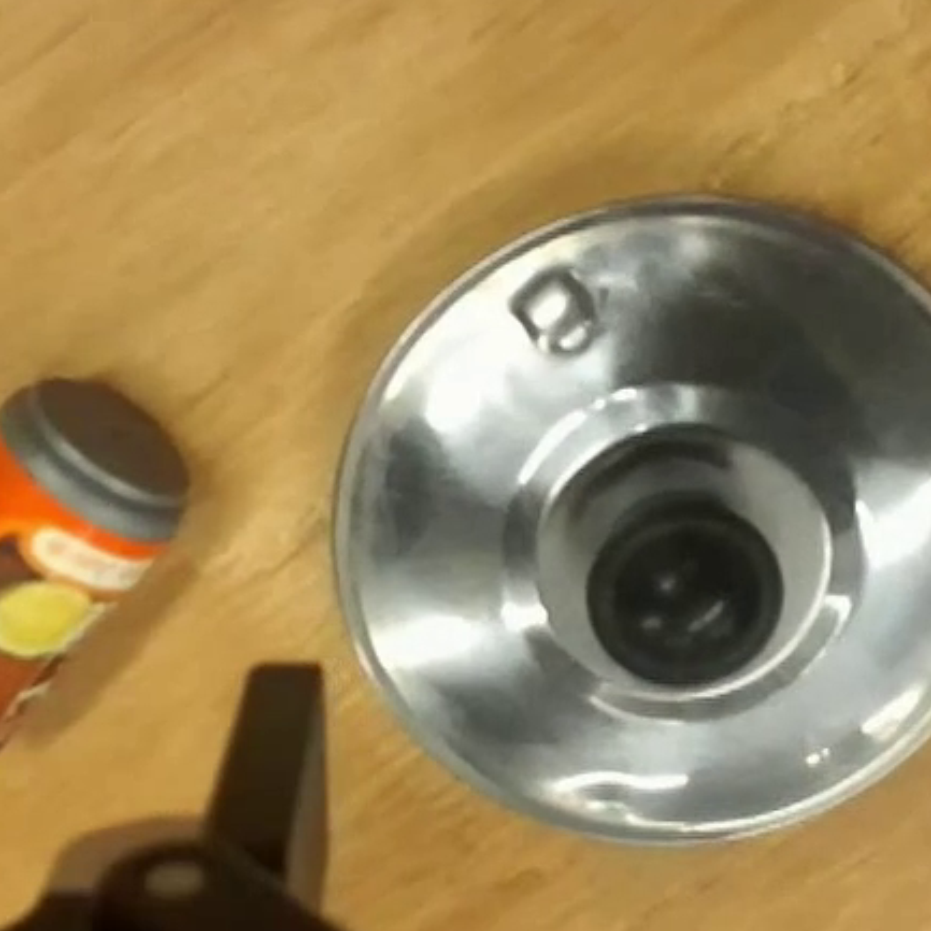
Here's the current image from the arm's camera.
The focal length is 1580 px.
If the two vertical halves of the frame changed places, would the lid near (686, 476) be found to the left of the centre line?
Yes.
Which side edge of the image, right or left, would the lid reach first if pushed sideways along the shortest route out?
Right.
